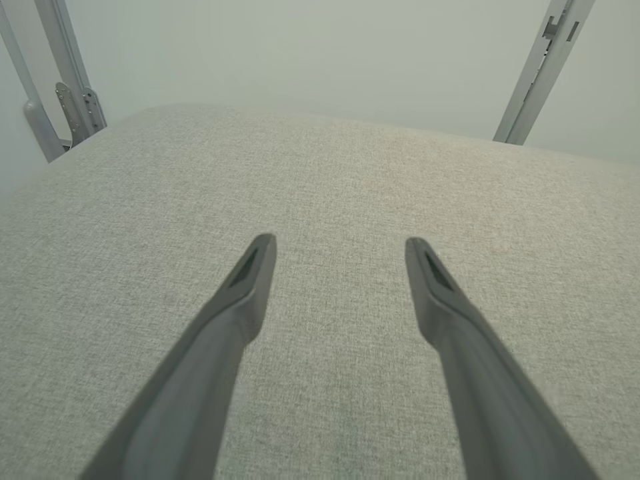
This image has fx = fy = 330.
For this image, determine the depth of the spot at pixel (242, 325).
0.079 m
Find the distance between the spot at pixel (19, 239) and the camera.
0.223 m
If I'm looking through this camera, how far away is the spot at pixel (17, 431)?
0.143 m
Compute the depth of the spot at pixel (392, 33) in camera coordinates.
0.586 m
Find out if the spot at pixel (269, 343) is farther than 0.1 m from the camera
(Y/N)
Y
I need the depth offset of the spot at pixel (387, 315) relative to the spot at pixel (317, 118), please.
-0.217 m
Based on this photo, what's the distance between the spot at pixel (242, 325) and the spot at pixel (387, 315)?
0.131 m
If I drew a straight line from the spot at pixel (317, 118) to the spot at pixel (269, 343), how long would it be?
0.315 m
